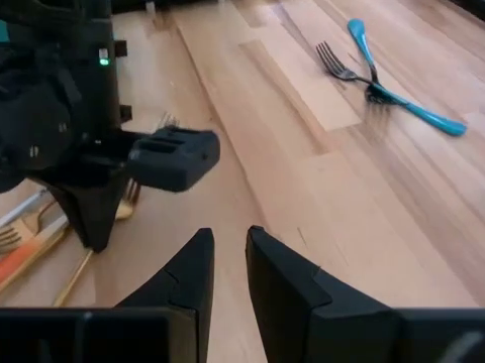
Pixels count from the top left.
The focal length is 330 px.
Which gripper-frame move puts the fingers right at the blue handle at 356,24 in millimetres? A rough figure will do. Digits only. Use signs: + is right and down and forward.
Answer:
[190, -102, 376]
